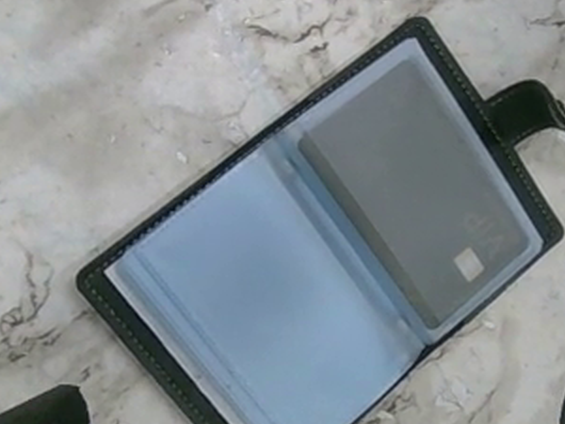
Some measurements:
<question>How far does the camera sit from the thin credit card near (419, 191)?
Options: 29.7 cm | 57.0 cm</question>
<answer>29.7 cm</answer>
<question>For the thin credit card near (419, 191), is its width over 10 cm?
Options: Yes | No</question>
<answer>No</answer>
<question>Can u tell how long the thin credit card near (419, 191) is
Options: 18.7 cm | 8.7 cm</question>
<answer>8.7 cm</answer>
